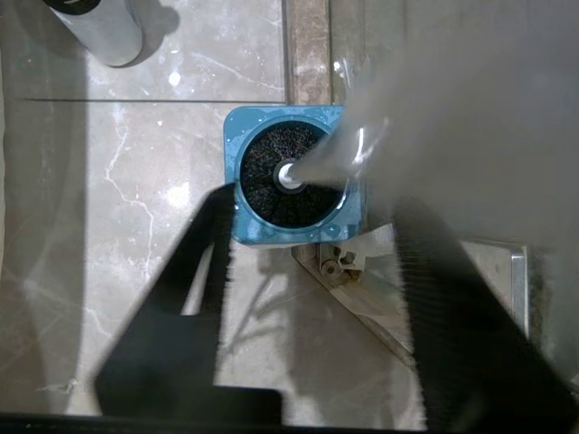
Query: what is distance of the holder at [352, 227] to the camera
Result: 30.9 cm.
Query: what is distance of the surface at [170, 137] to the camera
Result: 45.3 cm.
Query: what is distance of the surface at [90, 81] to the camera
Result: 43.8 cm.
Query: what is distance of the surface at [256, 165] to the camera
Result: 30.0 cm.
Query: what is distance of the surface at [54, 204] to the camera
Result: 43.7 cm.
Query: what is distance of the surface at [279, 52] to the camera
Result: 46.9 cm.
